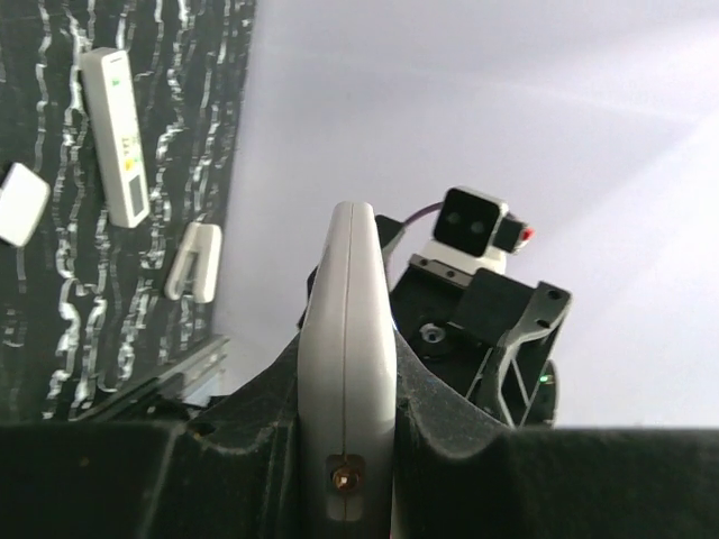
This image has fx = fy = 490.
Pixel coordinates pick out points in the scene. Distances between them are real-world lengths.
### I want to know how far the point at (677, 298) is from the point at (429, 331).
67.3cm.

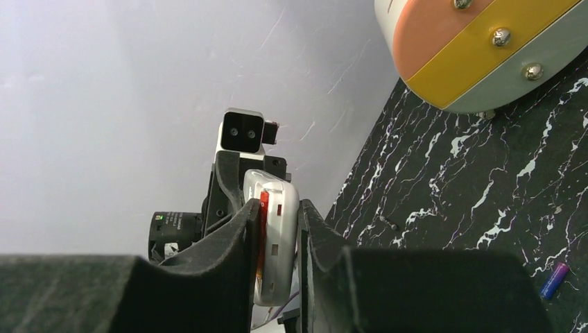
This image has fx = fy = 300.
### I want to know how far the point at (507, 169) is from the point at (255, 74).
49.5cm.

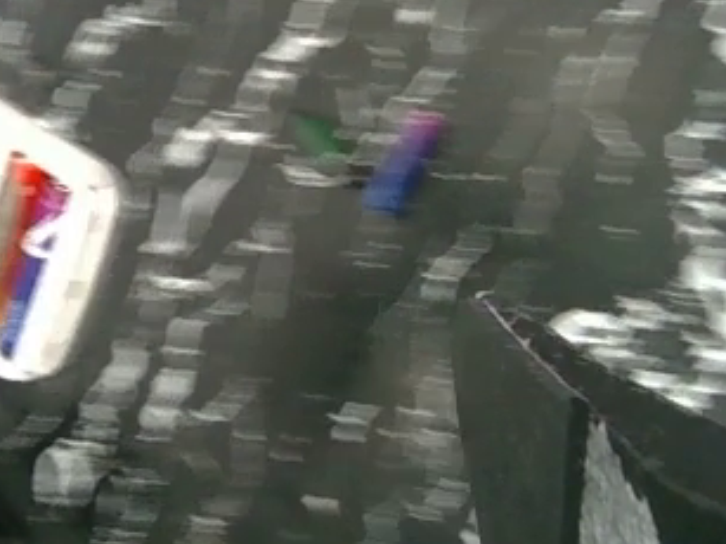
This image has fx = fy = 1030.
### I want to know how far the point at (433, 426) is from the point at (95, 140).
24.5cm.

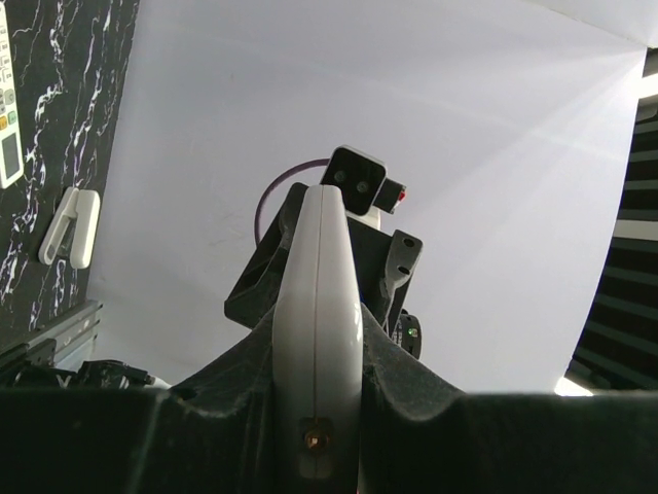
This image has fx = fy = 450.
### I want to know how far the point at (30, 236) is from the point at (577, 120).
93.1cm.

